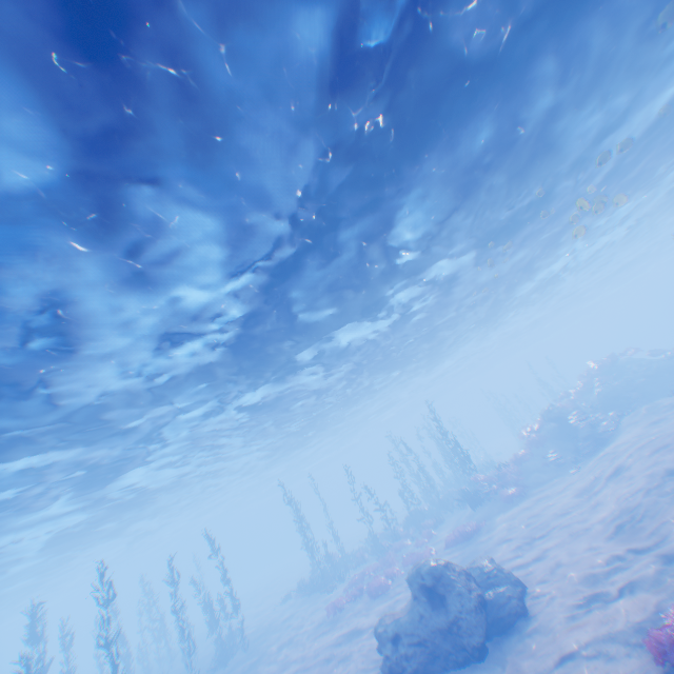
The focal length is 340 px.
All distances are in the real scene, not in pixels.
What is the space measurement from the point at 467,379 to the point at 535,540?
62824 mm

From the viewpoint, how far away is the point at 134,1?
16.2ft

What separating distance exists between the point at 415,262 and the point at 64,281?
13193mm

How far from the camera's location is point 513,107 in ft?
34.3

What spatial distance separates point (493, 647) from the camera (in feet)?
31.2

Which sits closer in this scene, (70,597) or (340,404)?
(340,404)

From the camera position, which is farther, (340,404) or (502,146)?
(340,404)

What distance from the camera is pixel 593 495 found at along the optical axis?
584 inches

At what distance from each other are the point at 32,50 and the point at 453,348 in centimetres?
3738

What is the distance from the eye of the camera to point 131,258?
337 inches

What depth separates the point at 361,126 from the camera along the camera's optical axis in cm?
850

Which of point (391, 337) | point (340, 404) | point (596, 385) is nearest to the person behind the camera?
point (391, 337)

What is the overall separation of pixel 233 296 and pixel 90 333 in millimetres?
4318

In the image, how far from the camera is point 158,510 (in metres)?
36.2

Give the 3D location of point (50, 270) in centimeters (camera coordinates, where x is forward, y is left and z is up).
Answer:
(781, 665, 155)

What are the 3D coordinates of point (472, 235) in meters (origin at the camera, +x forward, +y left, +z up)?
(16.47, -6.61, 4.97)

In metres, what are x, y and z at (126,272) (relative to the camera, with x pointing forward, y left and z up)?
(8.85, 5.52, 1.70)

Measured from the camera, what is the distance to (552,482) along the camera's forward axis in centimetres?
2061

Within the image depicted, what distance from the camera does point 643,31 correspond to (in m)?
10.3

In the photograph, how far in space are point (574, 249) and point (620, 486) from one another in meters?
20.3

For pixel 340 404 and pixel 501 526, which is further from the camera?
pixel 340 404

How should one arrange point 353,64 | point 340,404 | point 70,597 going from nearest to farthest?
point 353,64 < point 340,404 < point 70,597

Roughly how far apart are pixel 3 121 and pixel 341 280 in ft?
34.6
